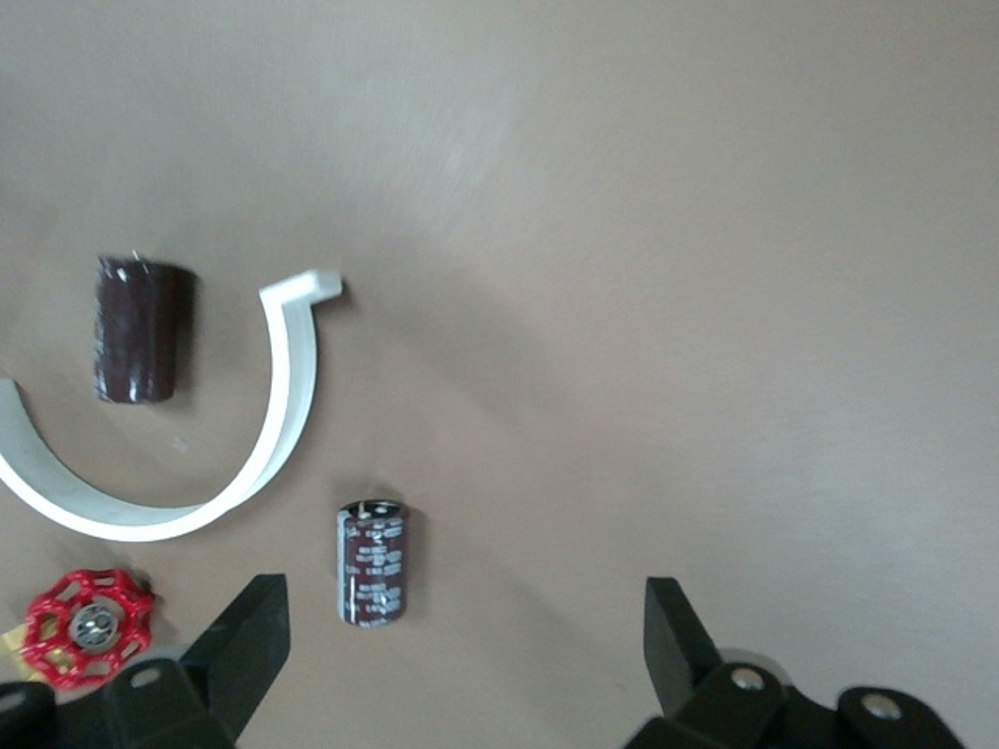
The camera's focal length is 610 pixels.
### how wide the electrolytic capacitor is? Tell me briefly.
I'd estimate 1.1 in.

### How far off is the white curved strip near [291, 406] from the electrolytic capacitor near [370, 564]? Tell me briefly.
roughly 2.9 in

### How long is the electrolytic capacitor, as best you can tell? Tell me briefly.
2.1 in, roughly.

